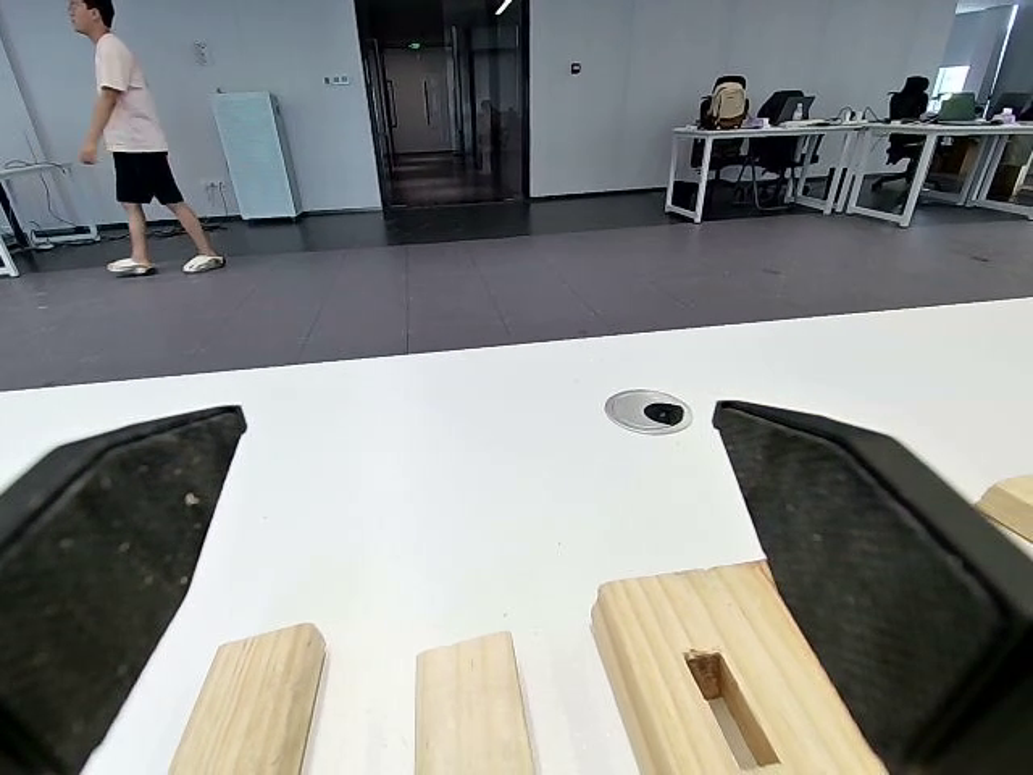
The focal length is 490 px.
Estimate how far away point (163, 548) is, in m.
0.07
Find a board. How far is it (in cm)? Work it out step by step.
Location: (249, 722)
Edge pixels: (201, 691), (311, 714)
Size in the image = √((311 − 201)² + (714 − 691)²) = 112 px
Actual size ≈ 3.9 cm
Distance = focal length × actual size / size in the image = 490 × 3.9 / 112 = 17.1 cm
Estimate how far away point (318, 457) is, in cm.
34.1
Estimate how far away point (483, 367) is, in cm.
45.7
